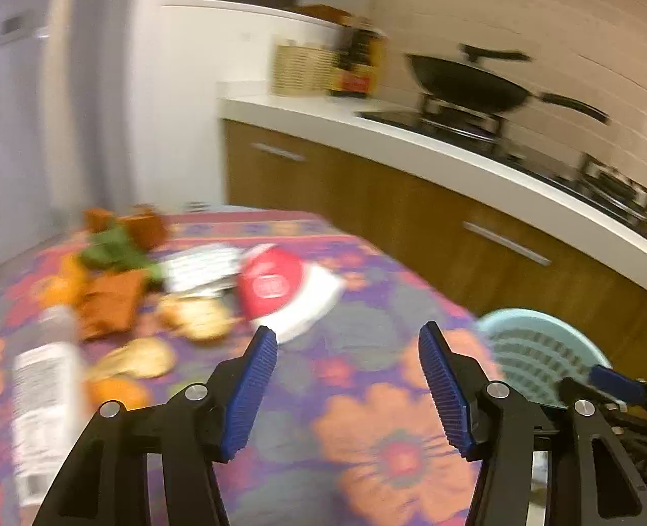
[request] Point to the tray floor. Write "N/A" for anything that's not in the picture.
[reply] N/A
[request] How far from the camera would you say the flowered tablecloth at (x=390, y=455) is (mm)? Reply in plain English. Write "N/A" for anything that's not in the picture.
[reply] The camera depth at the flowered tablecloth at (x=390, y=455) is 178 millimetres.
